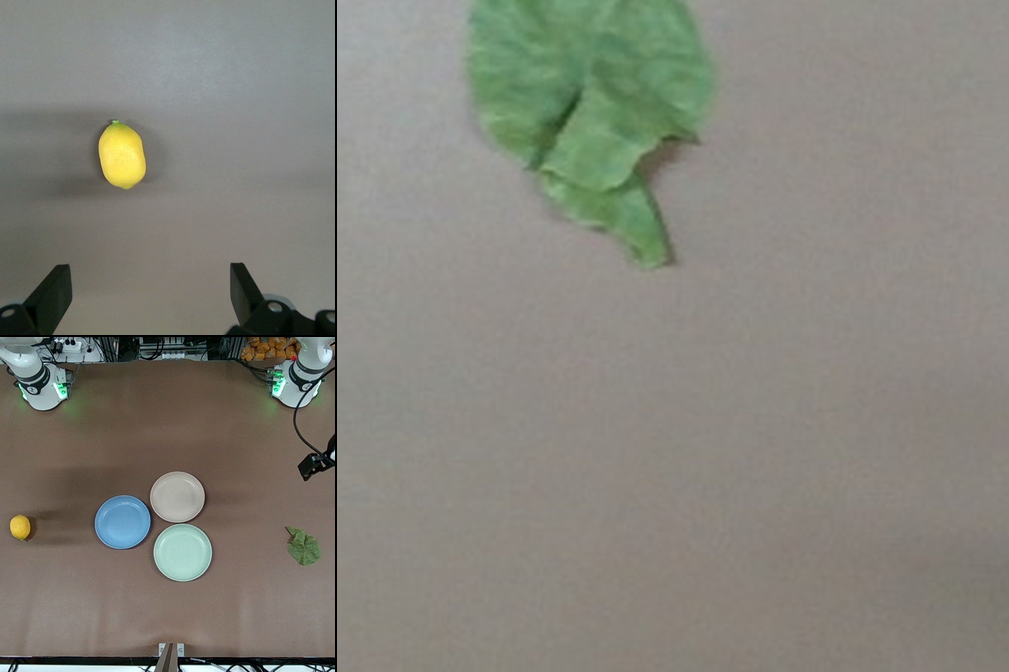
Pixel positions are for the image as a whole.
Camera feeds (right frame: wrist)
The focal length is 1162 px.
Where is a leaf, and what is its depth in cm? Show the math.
Pixel: (589, 82)
Opposite edges: (466, 62), (704, 118)
Size in pixels = sqrt((704 - 466)^2 + (118 - 62)^2) = 244 px
True size ≈ 11.0 cm
Depth = focal length * true size / size in pixels = 1162 * 11.0 / 244 = 52.4 cm
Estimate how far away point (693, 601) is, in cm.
54.9
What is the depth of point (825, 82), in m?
0.517
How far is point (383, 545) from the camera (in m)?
0.551
